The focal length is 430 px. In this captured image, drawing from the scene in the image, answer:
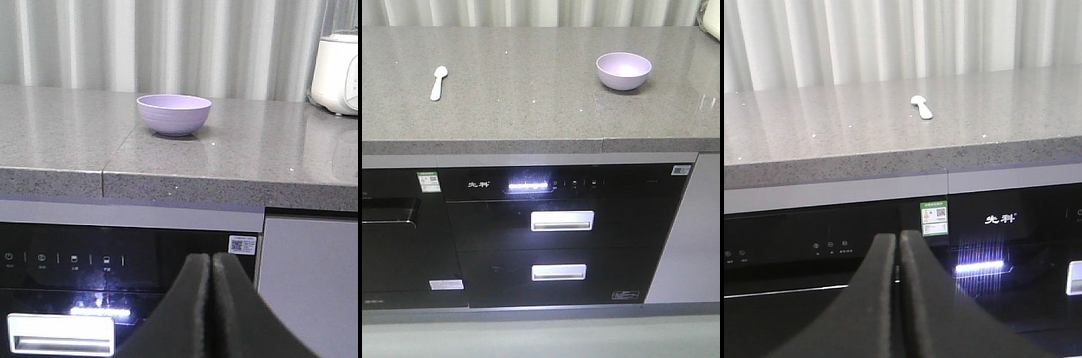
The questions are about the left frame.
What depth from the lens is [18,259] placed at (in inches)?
26.24

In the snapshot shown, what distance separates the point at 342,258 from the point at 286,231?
0.314 feet

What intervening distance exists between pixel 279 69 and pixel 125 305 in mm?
803

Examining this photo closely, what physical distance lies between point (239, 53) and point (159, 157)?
631 mm

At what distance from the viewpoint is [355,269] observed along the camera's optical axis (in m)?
0.633

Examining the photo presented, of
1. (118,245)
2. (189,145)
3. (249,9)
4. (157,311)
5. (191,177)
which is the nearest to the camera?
(157,311)

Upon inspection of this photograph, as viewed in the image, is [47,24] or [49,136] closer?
[49,136]

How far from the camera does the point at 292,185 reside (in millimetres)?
581

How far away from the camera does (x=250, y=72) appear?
1.194 metres

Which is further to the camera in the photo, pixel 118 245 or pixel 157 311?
pixel 118 245

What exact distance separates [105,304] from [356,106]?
688 millimetres

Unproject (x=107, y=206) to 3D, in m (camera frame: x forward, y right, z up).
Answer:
(0.619, -0.100, -0.039)

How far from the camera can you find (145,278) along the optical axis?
26.25 inches

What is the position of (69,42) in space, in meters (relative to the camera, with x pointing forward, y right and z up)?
(1.193, -0.293, 0.368)

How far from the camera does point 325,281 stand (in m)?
0.645

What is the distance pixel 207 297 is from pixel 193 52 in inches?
45.17

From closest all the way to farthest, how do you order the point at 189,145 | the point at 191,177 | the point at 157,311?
the point at 157,311 → the point at 191,177 → the point at 189,145

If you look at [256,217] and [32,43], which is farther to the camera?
[32,43]

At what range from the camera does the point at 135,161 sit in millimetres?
641

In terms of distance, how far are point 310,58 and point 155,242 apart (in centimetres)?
75.9

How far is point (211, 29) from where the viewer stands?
114.9 centimetres

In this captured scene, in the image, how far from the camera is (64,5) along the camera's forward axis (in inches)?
45.92

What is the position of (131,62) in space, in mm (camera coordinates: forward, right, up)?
(1176, -126, 314)
